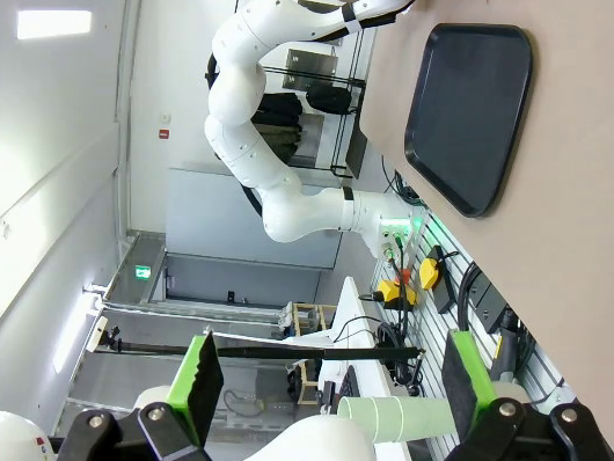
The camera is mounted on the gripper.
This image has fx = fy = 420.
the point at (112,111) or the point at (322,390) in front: The point at (322,390).
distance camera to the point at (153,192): 4.5 meters.
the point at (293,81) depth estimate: 4.1 meters.
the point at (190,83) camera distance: 4.0 meters.
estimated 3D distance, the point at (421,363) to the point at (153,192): 4.2 meters.
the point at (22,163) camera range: 2.2 meters.
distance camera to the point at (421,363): 0.9 meters.
